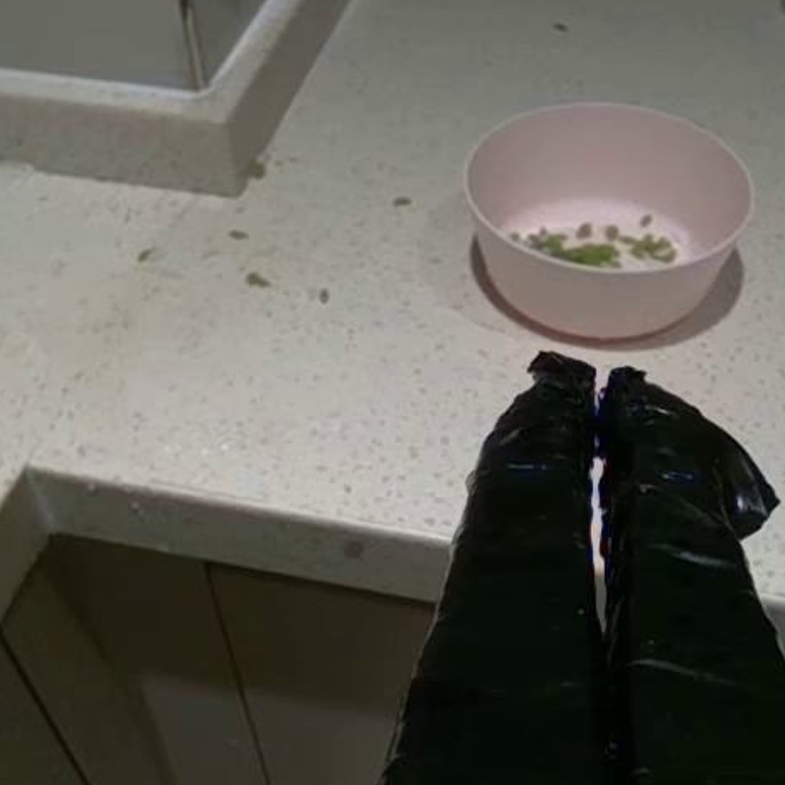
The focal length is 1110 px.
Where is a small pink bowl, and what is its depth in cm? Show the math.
Location: (587, 165)
Endpoints: (477, 220), (747, 220)
Apparent span = 747 - 477 = 270 px
Real span ≈ 11.4 cm
Distance = focal length × real span / apparent span = 1110 × 11.4 / 270 = 46.9 cm
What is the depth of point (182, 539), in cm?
41.7
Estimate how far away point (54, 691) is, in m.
0.49
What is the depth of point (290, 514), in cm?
39.5
